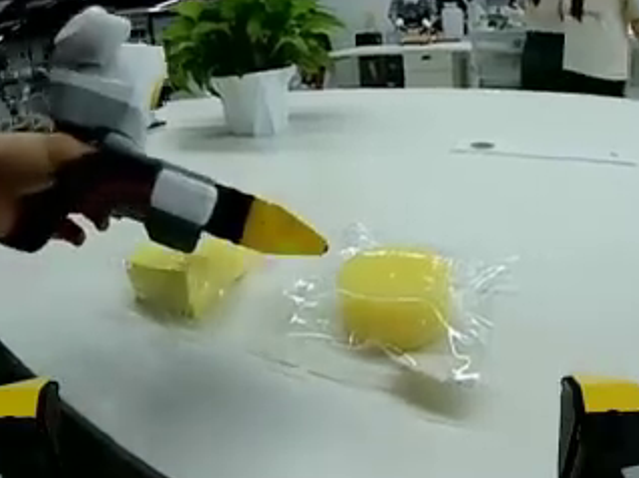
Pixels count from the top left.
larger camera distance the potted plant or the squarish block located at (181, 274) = the potted plant
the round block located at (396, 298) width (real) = 3 inches
